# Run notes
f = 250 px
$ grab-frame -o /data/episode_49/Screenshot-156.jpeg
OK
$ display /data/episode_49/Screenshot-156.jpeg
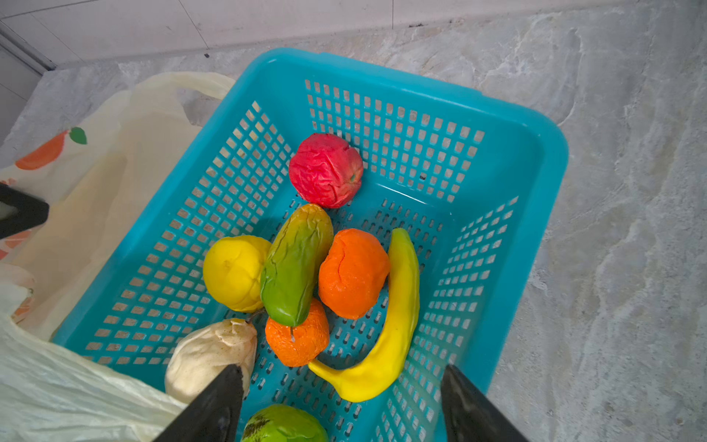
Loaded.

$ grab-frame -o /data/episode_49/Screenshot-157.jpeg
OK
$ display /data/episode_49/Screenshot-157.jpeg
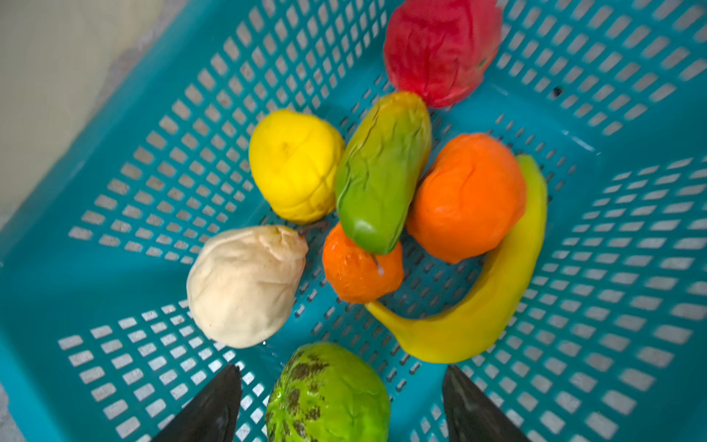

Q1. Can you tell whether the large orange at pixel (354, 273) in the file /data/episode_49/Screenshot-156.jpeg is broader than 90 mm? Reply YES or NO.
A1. NO

